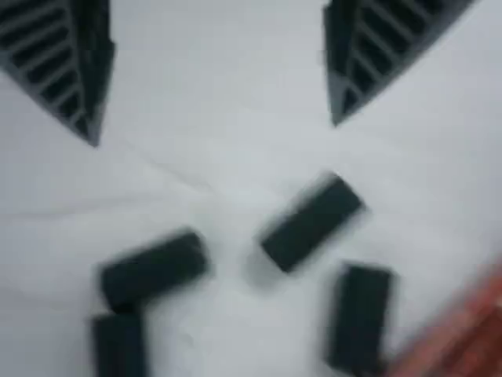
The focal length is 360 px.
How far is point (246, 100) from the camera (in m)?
0.25
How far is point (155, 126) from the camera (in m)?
0.26
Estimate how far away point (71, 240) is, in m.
0.28
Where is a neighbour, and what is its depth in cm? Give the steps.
Pixel: (357, 313)
Opposite edges: (331, 317), (384, 324)
Size in pixels = √((384 − 331)² + (324 − 317)²) = 53 px
True size ≈ 3.0 cm
Depth = focal length × true size / size in pixels = 360 × 3.0 / 53 = 20.4 cm
